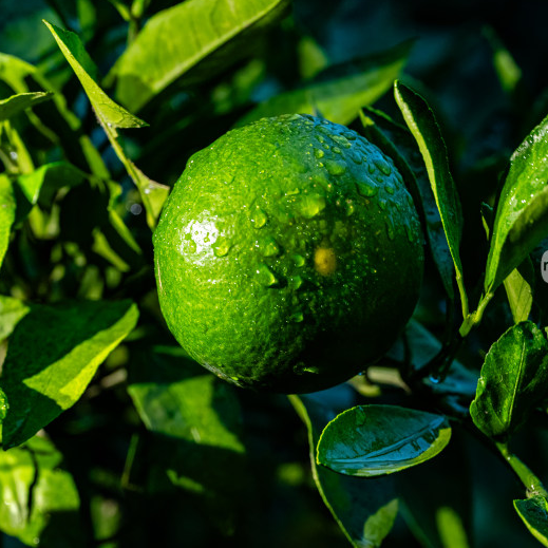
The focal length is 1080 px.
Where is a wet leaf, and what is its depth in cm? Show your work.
Position in the image: (381, 439)
Endpoints: (317, 448), (451, 431)
Apparent size = √((451 - 317)² + (448 - 431)²) = 135 px
Actual size ≈ 2.9 cm
Distance from the camera = focal length · actual size / apparent size = 1080 · 2.9 / 135 = 23.2 cm
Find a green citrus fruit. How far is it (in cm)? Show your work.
Position in the image: (288, 254)
Endpoints: (242, 385), (335, 124)
Apparent size = √((335 - 242)² + (385 - 124)²) = 277 px
Actual size ≈ 5.9 cm
Distance from the camera = focal length · actual size / apparent size = 1080 · 5.9 / 277 = 23.0 cm
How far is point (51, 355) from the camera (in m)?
0.251
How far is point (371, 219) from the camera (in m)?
0.231
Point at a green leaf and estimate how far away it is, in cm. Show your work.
Position in the image: (434, 168)
Endpoints: (409, 88), (464, 293)
Apparent size = √((464 - 409)² + (293 - 88)²) = 212 px
Actual size ≈ 4.6 cm
Distance from the camera = focal length · actual size / apparent size = 1080 · 4.6 / 212 = 23.4 cm
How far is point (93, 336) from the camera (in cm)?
25.7
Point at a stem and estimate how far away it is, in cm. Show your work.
Position in the image: (510, 460)
Endpoints: (465, 419), (546, 495)
Apparent size = √((546 - 465)² + (495 - 419)²) = 111 px
Actual size ≈ 2.5 cm
Distance from the camera = focal length · actual size / apparent size = 1080 · 2.5 / 111 = 24.3 cm
